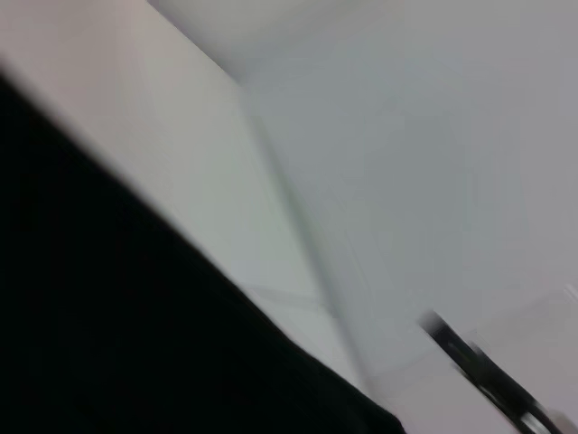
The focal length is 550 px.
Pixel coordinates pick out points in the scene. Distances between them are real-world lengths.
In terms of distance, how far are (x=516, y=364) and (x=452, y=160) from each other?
336mm

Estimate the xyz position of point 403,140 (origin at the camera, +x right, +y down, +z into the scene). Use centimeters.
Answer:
(21.1, -13.9, 96.8)

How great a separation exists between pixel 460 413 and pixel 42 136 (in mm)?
690

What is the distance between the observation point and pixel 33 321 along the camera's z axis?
385 millimetres

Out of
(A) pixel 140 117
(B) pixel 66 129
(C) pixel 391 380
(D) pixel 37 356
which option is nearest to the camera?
(D) pixel 37 356

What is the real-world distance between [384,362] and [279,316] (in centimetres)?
23.6

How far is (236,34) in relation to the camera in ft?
3.784

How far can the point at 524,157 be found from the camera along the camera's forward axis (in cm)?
87.6

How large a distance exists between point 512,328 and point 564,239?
153mm

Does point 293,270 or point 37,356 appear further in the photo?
point 293,270

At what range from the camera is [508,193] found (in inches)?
34.39

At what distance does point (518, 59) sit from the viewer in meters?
0.915

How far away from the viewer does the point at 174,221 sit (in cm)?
64.8

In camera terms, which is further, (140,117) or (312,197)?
(312,197)

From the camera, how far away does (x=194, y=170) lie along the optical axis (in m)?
0.783

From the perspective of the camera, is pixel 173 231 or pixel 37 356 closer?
pixel 37 356

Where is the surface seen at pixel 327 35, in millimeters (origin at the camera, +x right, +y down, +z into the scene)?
(87, -361, 1085)

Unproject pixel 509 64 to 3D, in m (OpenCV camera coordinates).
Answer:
(0.375, -0.257, 0.920)

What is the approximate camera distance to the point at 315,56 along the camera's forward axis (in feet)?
3.563

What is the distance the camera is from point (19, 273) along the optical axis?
0.396 meters

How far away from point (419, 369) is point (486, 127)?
40.8 cm

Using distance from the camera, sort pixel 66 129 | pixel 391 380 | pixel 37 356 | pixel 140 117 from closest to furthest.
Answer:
pixel 37 356 < pixel 66 129 < pixel 140 117 < pixel 391 380

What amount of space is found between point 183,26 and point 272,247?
0.491 meters
